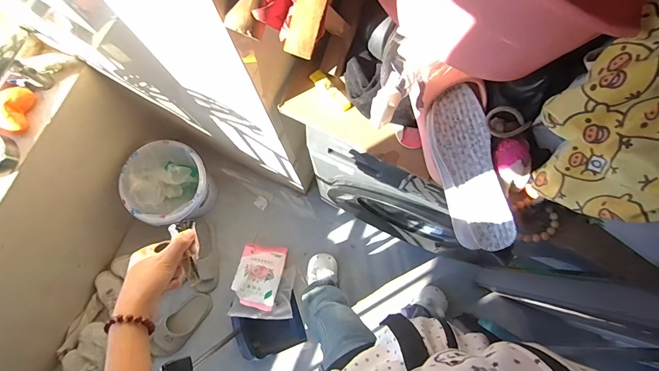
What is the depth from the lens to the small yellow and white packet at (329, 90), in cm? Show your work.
Edge pixels: (314, 71), (352, 106)
Real size parallel to the image plane ≈ 8.6 cm
Apparent size = sqrt((352 - 314)^2 + (106 - 71)^2) = 52 px
Focal length ≈ 350 px
Distance = focal length * real size / apparent size = 350 * 8.6 / 52 = 57.9 cm
